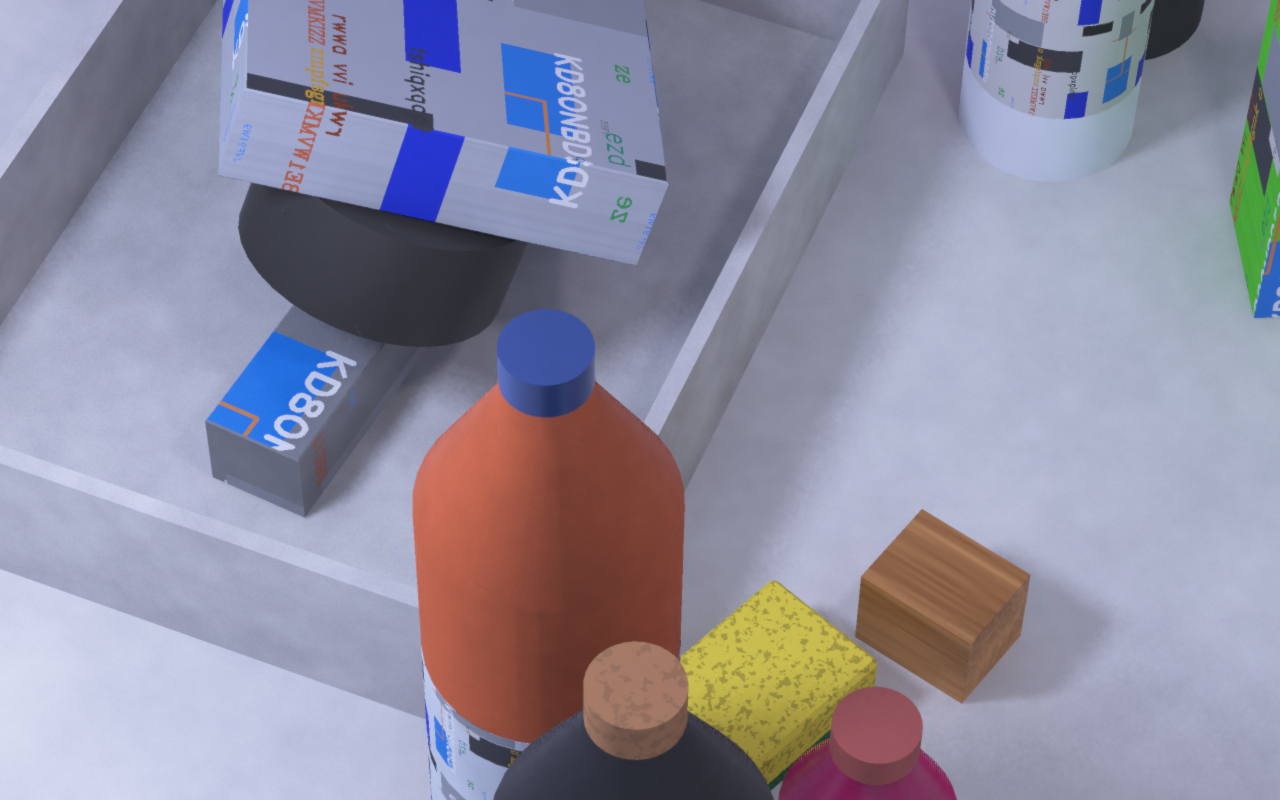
(1) Estimate depth: the block at (941, 605). Give it in m. Roughly is fine. Reply in plain English.
Solution: About 1.4 m from the camera.
(2) Could you check which is nearer to the camera, the bottle at (537, 551) or point (713, 397)? Reply in plain English.
Solution: That would be the bottle at (537, 551).
(3) How far off is point (1133, 68) from whoever took this picture? Give it in m. Roughly is fine. Reply in plain English.
Solution: Roughly 1.5 m.
(4) What depth would a depth sensor at the camera report for point (1003, 23)? Give it in m. Roughly is fine. Reply in plain English.
Solution: Somewhere near 1.5 m.
(5) Distance of point (278, 434) from the lens? Give it in m. Roughly is fine. Reply in plain English.
Solution: Looks like 1.4 m.
(6) Report the point-to-point distance between the block at (941, 605) and the bottle at (537, 551). Give it in m. Roughly is fine. Reply in plain English.
Solution: 0.3 m or so.
